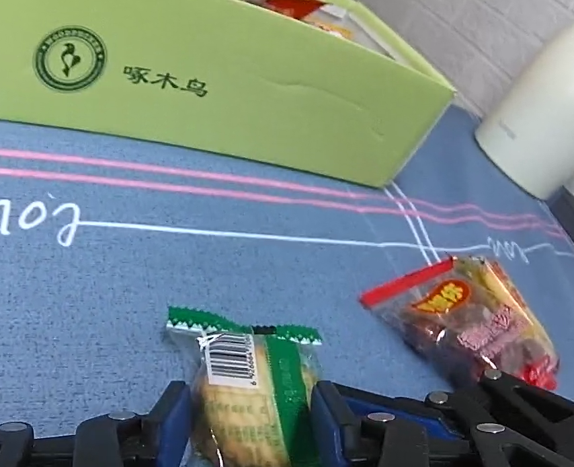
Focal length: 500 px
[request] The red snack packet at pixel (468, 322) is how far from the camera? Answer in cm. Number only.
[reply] 24.6
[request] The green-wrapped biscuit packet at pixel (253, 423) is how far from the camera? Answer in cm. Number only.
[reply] 13.8
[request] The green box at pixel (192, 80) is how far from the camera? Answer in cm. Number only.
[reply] 25.0
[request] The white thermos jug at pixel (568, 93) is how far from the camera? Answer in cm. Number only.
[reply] 49.7
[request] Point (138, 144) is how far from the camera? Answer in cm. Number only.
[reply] 26.1
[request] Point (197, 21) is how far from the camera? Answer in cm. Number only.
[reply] 22.6
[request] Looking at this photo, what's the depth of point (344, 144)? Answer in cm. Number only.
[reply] 31.4
